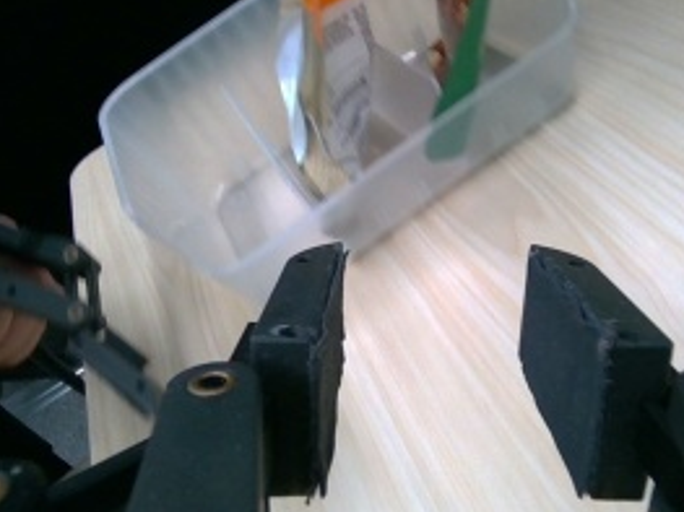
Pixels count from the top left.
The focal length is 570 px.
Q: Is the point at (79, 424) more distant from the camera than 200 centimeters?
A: nope
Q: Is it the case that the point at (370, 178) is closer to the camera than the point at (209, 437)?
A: nope
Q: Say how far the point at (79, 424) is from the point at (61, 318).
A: Best guess: 118.2 centimeters.
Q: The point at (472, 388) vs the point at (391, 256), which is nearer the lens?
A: The point at (472, 388) is in front.
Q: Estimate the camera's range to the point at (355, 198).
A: It's about 26.9 centimeters away.
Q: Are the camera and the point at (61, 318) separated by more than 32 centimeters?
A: nope
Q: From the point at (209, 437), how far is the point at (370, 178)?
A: 21.2 centimeters
